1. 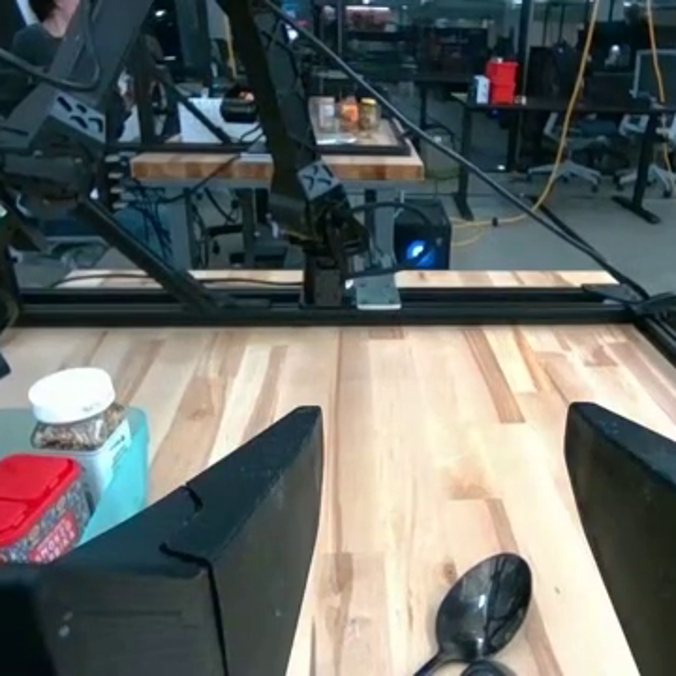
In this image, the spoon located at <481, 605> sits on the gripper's right.
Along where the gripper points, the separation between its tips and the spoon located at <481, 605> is 17.5cm.
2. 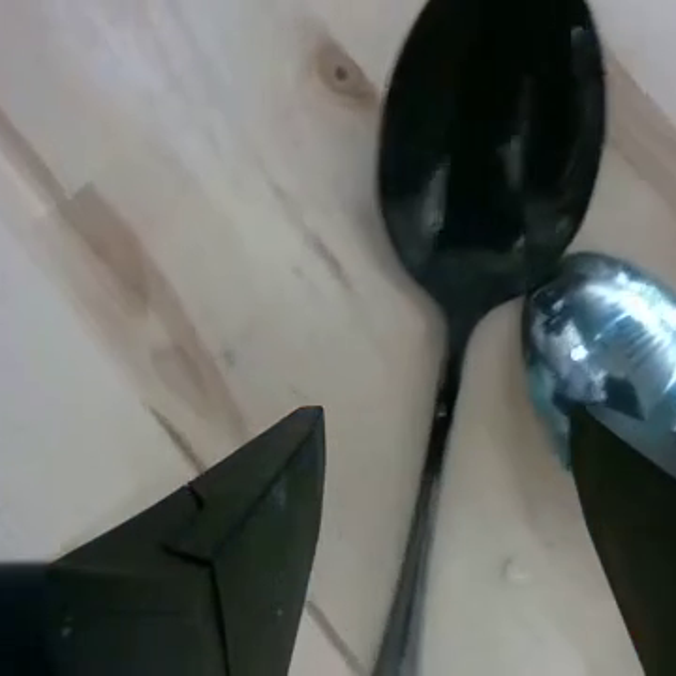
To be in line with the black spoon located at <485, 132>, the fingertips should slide 0.6cm right.
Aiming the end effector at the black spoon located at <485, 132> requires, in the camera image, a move up.
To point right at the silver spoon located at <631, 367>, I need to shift 3.8cm right and 0.4cm up.
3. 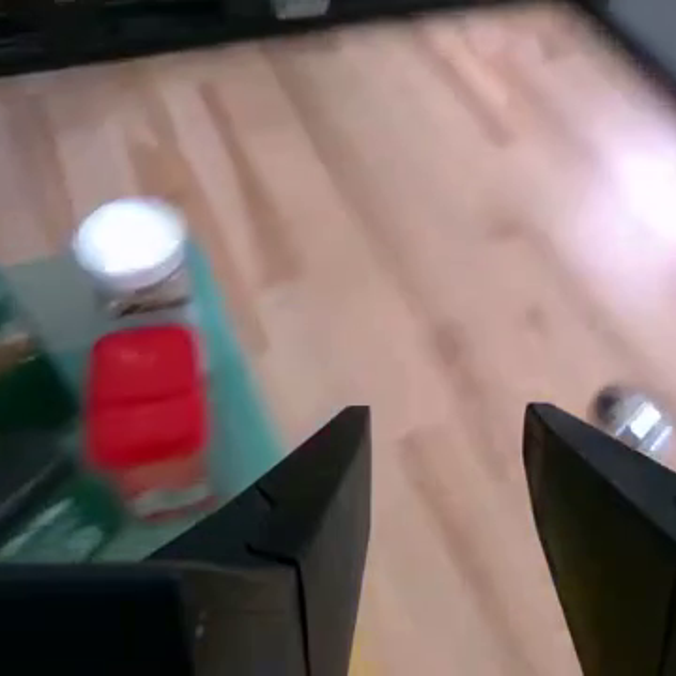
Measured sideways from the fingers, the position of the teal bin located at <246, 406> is 8.9cm left.
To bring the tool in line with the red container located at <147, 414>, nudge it left.
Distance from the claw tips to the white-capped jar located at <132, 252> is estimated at 21.3cm.
